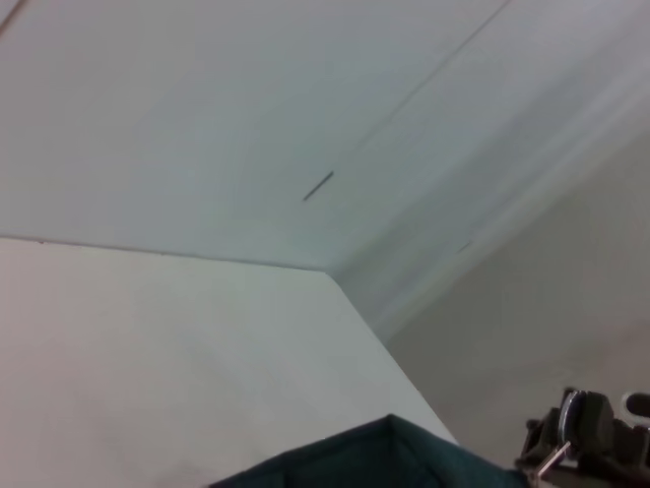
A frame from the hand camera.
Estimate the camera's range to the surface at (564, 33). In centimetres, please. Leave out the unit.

68.5

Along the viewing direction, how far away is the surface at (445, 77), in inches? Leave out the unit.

23.7

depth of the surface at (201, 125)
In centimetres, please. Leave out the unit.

43.6

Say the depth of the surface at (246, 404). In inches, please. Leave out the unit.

19.4

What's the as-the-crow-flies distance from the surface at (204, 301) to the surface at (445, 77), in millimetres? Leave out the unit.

313

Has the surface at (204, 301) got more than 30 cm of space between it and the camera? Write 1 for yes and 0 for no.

1

